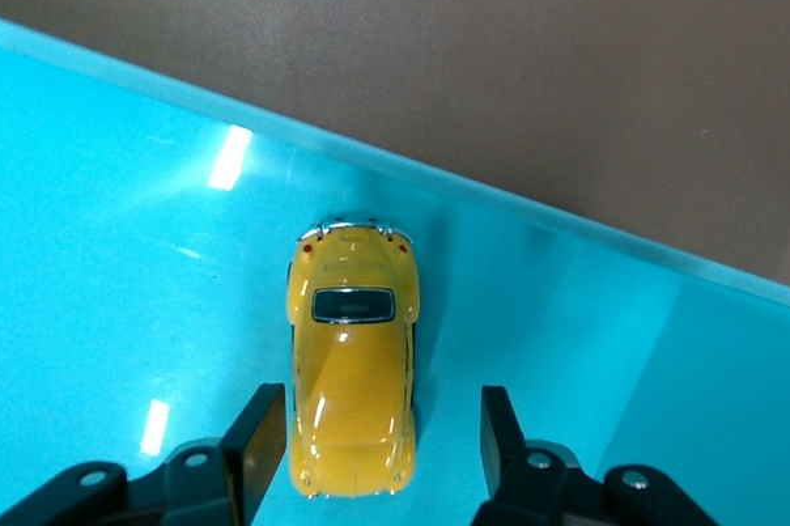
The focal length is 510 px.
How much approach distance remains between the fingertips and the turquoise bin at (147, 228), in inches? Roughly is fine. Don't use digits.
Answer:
one inch
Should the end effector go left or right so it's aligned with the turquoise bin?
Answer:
left
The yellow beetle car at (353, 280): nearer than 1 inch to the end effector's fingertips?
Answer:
no
